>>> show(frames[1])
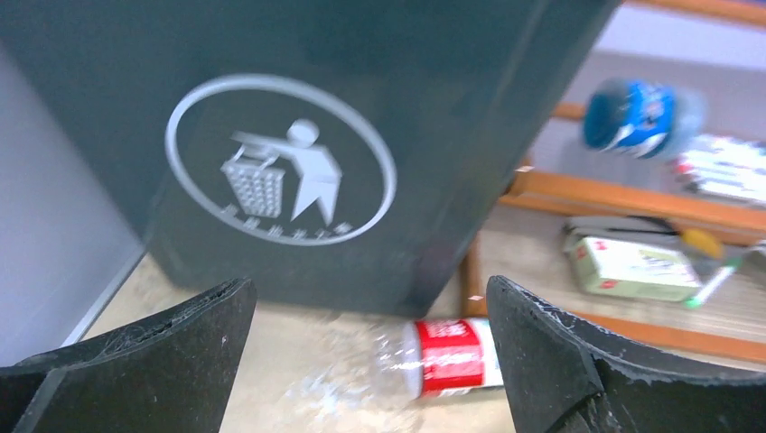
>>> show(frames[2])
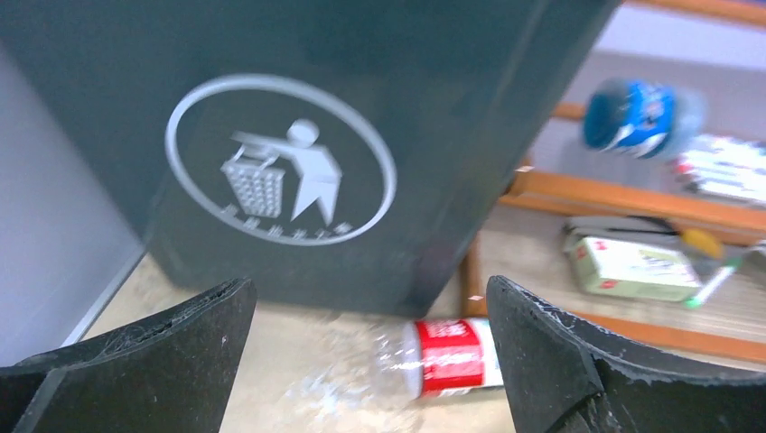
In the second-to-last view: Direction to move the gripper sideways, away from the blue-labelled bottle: left.
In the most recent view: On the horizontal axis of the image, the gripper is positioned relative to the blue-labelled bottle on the left.
